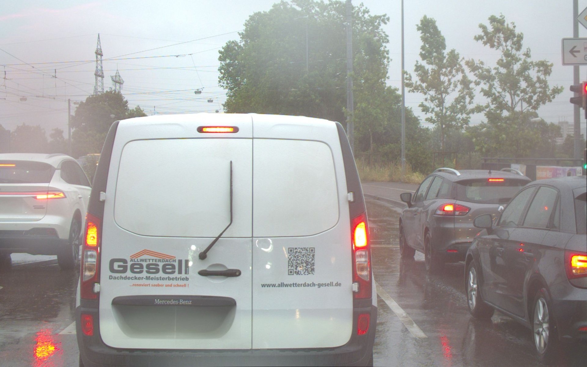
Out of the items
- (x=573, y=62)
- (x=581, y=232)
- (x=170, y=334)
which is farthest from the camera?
(x=573, y=62)

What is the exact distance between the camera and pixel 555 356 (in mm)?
7295

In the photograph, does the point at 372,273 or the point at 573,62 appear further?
the point at 573,62

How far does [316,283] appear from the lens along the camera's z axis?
19.0 feet

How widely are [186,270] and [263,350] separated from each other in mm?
606

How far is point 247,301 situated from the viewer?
5.76 meters

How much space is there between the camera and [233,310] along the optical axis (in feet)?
18.9

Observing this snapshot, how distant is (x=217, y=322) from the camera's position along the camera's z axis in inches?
226

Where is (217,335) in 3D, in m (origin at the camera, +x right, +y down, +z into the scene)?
(-0.41, 0.84, 5.74)

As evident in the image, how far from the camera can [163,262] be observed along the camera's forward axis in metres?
5.78

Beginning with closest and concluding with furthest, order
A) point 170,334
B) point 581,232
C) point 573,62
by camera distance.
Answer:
point 170,334, point 581,232, point 573,62

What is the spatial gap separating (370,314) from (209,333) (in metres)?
0.90

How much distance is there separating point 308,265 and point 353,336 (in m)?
0.48

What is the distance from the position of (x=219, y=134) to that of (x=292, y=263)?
82cm

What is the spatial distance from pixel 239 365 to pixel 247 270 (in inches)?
20.2

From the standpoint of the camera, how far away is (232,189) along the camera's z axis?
5.79 m

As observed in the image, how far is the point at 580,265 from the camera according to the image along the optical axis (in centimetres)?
738

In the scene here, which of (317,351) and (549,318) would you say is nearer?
(317,351)

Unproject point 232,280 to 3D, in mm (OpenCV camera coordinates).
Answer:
(-321, 550, 5744)

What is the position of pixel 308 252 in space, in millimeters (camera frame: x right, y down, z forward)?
(97, 399, 5791)

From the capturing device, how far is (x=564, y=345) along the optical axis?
24.3 feet

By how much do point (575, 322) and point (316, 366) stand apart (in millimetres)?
2406

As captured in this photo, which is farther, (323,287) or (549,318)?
(549,318)
